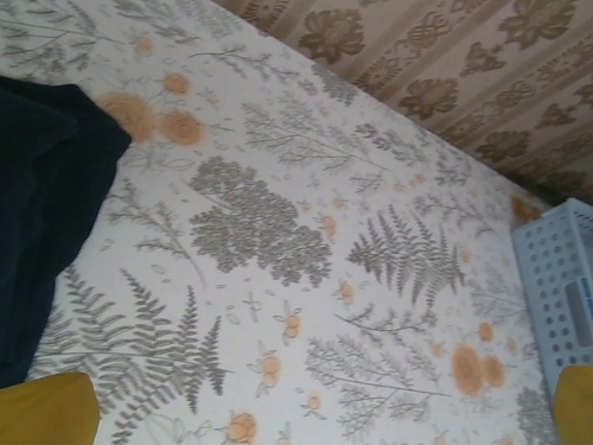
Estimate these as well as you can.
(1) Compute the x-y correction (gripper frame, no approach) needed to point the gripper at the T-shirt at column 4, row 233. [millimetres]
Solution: You'd move 155 mm left and 31 mm down.
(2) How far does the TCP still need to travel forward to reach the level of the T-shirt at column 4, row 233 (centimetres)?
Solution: About 13.0 cm.
